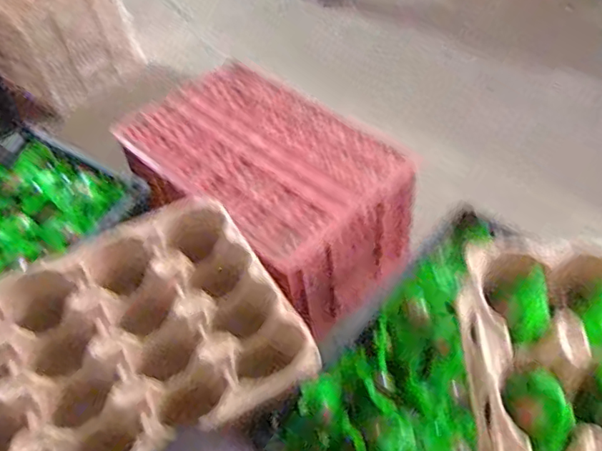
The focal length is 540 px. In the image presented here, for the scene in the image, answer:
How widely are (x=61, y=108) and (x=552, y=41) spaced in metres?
1.655

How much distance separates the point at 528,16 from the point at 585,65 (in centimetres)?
26.9

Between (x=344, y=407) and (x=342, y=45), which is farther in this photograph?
(x=342, y=45)

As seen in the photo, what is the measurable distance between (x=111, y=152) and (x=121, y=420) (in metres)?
1.112

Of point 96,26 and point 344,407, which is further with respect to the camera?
point 96,26

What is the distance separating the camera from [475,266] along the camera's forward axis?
498 mm

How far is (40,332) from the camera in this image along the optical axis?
0.613m

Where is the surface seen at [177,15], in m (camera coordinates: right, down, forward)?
(-0.367, -0.624, 1.645)

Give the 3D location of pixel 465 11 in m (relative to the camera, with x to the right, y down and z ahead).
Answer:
(0.585, -0.763, 1.980)

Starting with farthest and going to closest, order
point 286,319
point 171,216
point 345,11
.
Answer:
point 345,11, point 171,216, point 286,319

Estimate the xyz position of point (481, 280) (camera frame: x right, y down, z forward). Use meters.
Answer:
(0.161, 0.049, 0.486)

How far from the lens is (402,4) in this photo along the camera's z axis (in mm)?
1957

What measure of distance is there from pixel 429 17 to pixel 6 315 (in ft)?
5.910

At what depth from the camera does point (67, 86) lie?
136.3 cm

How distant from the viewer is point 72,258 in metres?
0.655

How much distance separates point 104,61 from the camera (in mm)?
1373

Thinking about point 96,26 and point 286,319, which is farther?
point 96,26

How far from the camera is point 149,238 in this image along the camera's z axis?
0.675 m

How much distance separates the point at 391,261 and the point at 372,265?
1.77 inches

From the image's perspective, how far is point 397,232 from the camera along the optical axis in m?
0.916

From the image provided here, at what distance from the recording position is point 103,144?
149.4 cm

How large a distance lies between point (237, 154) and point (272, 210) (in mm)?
152

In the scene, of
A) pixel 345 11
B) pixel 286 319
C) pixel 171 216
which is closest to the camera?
pixel 286 319
